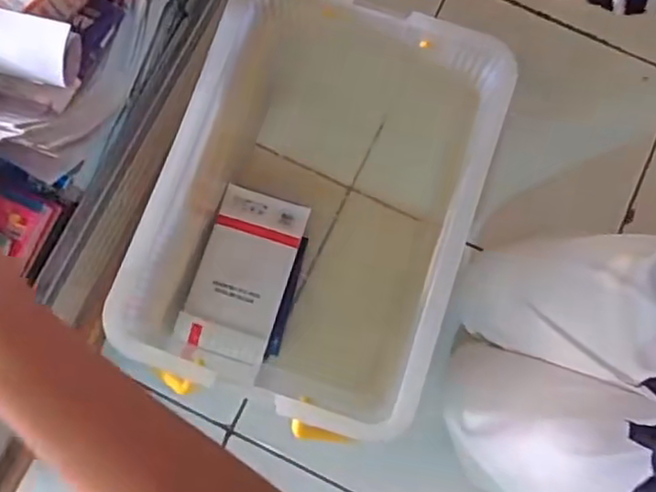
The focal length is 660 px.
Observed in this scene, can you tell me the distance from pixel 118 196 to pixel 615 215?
54.0cm

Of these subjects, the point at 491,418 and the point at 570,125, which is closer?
the point at 491,418

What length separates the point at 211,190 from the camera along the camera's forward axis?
2.297ft

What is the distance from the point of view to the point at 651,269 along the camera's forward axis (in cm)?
56.0

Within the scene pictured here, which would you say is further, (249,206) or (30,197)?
(249,206)

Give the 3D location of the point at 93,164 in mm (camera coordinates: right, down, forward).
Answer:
(-209, -73, 582)

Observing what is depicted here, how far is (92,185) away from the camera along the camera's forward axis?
1.906 feet

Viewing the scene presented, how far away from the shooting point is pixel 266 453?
0.718 meters

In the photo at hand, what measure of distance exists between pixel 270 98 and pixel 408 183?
18.3cm

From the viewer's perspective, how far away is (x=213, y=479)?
28.3 centimetres

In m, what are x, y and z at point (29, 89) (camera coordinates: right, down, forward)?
(-0.253, -0.133, 0.550)

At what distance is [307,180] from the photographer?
75.7cm

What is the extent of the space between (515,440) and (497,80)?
0.310 m

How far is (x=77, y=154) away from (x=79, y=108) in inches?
1.60

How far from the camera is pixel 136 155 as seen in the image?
1.946 feet

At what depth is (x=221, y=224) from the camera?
68.2 cm

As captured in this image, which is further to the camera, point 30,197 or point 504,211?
point 504,211

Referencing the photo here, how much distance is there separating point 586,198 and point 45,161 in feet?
1.887

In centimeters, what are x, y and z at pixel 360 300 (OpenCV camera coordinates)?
(3.5, 6.0, 73.1)

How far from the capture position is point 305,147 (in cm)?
75.4

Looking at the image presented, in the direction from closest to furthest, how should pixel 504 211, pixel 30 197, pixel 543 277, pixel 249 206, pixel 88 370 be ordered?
pixel 88 370
pixel 30 197
pixel 543 277
pixel 249 206
pixel 504 211

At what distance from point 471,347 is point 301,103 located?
323 millimetres

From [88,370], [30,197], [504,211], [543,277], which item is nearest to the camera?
[88,370]
